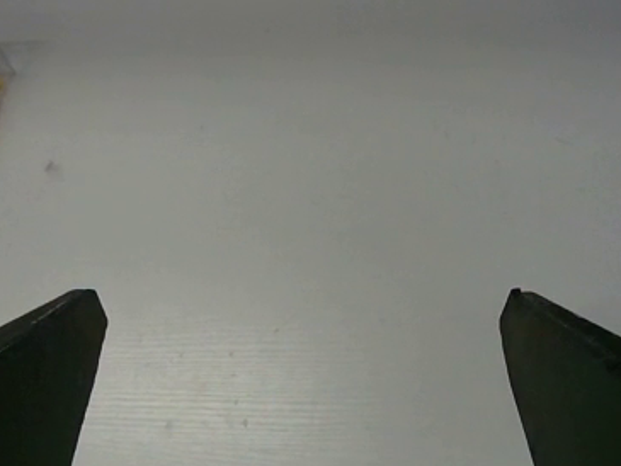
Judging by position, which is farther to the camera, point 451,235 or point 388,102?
point 388,102

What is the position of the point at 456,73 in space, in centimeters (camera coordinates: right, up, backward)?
(12.6, 13.8, -57.7)

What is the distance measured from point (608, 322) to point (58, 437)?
399 mm

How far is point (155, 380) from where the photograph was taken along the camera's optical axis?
470 millimetres

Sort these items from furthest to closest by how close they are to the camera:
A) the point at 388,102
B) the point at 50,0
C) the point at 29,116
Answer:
the point at 50,0, the point at 29,116, the point at 388,102

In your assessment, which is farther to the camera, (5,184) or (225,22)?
(225,22)

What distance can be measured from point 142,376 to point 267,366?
0.090m

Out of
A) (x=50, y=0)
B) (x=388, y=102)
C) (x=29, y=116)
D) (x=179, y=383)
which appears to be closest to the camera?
(x=179, y=383)

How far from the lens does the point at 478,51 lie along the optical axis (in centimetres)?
58.7

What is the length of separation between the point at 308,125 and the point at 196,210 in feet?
0.396

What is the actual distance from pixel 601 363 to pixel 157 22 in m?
0.658

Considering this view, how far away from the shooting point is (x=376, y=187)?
52.5 centimetres

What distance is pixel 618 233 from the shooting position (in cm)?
47.3

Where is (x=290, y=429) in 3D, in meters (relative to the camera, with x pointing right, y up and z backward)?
(-0.013, -0.127, -0.437)

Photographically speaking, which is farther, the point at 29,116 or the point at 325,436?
the point at 29,116

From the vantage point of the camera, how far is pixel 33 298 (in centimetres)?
52.2

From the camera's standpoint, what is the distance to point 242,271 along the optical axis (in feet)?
1.658

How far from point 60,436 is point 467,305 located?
37.0 cm

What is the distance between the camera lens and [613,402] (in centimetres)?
9.5

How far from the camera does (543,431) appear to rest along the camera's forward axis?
12.4 cm

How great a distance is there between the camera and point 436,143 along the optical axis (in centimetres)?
54.0

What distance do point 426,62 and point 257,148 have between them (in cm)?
16.9

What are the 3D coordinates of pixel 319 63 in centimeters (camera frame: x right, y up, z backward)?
(0.8, 15.5, -61.0)
